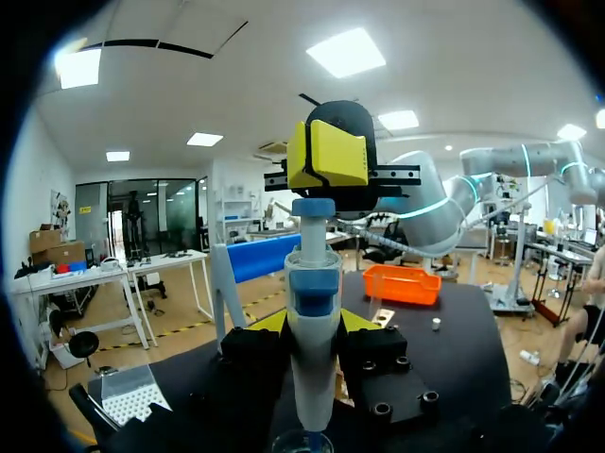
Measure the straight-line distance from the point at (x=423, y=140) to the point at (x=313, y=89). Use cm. Roughly 259.2 centimeters.
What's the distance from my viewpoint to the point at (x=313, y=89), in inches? It's about 79.0 inches away.
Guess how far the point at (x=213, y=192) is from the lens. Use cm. 443.8 centimeters, roughly.
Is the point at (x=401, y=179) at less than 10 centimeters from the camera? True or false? False.
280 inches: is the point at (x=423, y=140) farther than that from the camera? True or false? False.
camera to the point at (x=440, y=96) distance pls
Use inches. Close to 69.6 inches.
